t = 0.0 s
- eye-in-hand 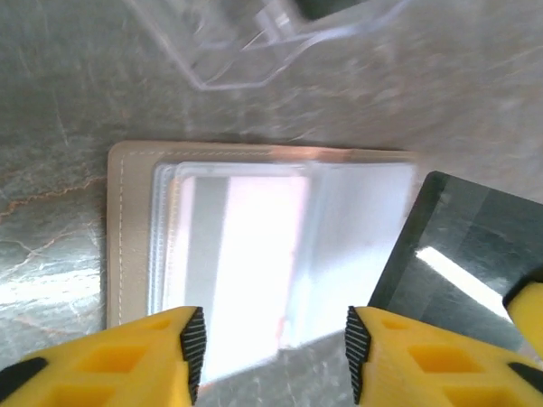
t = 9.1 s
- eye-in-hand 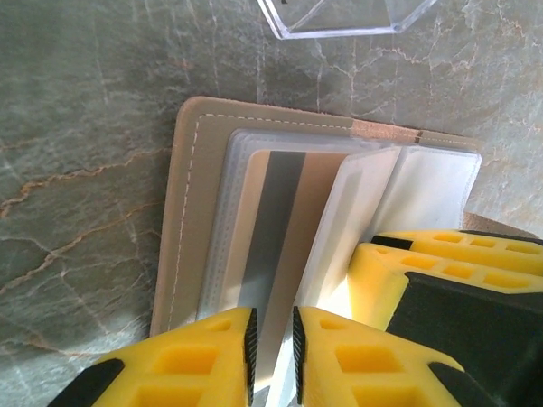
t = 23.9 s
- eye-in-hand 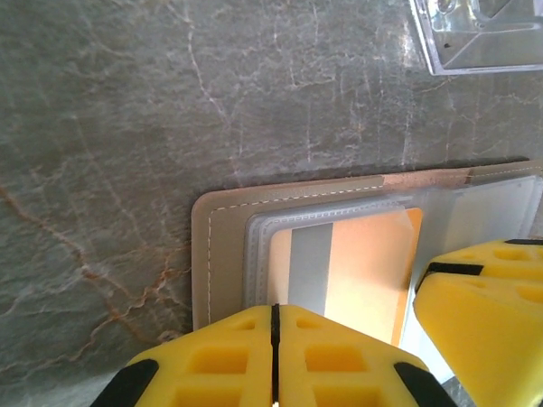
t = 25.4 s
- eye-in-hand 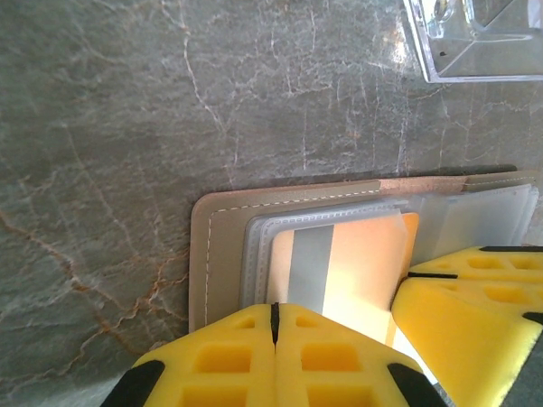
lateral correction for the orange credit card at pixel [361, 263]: right
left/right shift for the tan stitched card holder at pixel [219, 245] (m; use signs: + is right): -0.014
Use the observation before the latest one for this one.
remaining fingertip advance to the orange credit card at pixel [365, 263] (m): 0.022
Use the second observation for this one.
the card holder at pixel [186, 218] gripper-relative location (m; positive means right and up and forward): -0.022, 0.029, 0.005
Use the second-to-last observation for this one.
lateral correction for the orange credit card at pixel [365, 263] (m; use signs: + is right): 0.028
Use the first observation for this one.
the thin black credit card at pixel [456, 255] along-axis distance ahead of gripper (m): 0.032
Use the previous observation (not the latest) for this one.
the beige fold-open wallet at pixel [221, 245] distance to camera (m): 0.087
